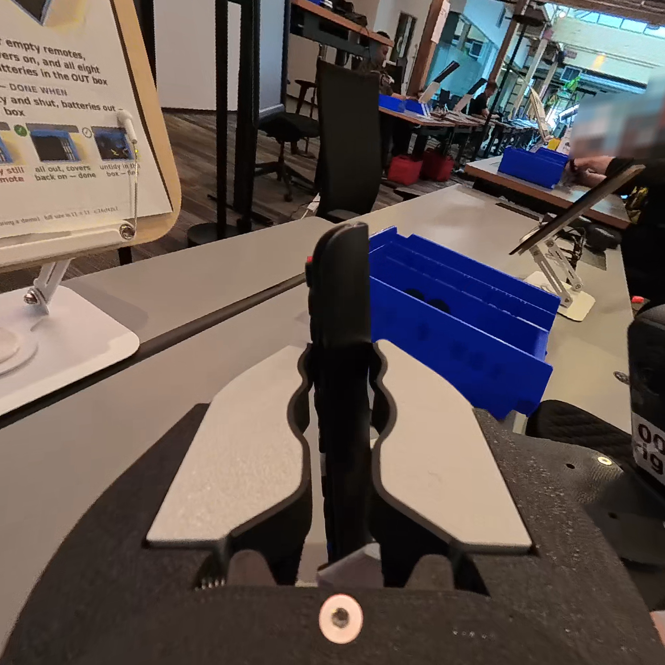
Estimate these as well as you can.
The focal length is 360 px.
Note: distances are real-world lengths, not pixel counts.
The segment joining the point at x=491, y=254 and the point at x=148, y=454 has a length of 1101mm.
The point at x=148, y=454 has a depth from the camera of 78mm.
The point at x=491, y=254 is at a depth of 1031mm.
